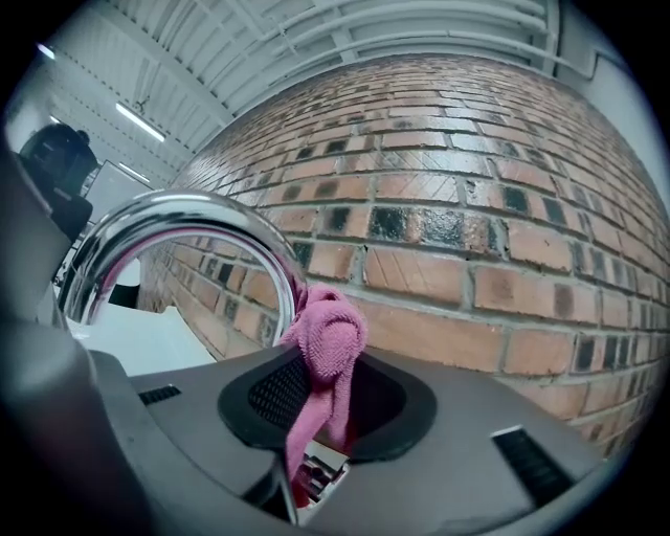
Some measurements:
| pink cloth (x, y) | (328, 339) |
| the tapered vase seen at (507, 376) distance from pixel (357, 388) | not in view |
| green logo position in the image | not in frame |
